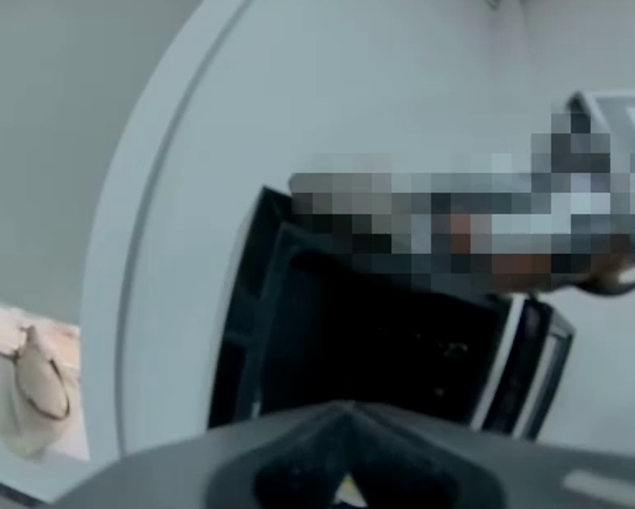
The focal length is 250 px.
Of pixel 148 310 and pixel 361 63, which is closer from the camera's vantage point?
pixel 148 310

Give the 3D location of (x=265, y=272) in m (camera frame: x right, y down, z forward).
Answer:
(-0.038, 0.013, 0.181)

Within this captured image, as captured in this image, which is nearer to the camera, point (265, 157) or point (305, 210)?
point (305, 210)

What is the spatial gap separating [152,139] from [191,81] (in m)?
0.16

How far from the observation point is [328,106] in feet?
1.93

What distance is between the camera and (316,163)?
22.84 inches

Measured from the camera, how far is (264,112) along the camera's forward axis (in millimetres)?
545

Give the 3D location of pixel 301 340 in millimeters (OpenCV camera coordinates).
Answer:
(-36, 183, 514)

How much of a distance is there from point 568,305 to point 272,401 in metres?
0.78

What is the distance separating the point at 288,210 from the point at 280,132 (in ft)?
1.48

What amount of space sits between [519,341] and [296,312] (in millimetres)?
405

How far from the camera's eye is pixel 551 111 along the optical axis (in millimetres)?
585

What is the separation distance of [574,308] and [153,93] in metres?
1.13

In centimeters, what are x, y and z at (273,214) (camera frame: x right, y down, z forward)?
(-3.2, -2.9, 18.2)

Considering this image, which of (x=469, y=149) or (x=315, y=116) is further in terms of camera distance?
(x=469, y=149)

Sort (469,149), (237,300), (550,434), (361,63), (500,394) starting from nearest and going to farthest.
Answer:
(237,300) < (500,394) < (550,434) < (361,63) < (469,149)

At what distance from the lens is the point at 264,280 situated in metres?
0.18

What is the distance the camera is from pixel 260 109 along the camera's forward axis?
54.2cm

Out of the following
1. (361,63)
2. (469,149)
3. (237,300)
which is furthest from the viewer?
(469,149)

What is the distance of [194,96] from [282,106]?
200mm

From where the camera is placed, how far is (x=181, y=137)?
49.8cm

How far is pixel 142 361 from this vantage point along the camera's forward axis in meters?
0.47

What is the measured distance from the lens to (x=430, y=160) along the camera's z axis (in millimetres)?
678
